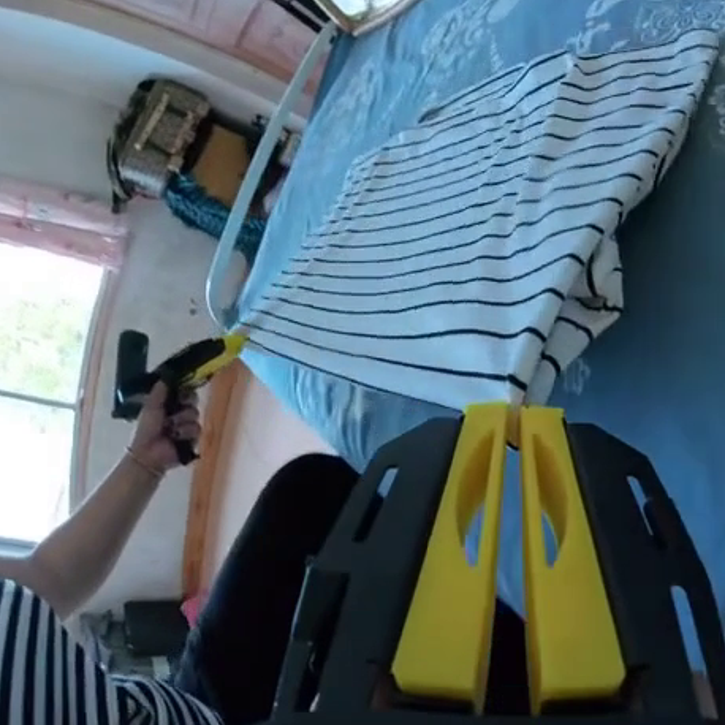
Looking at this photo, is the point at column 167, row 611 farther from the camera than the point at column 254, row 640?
yes

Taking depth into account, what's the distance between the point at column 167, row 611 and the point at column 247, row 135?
I get 4069 mm.

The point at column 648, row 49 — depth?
322 mm from the camera.

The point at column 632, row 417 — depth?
It's 261 mm away.

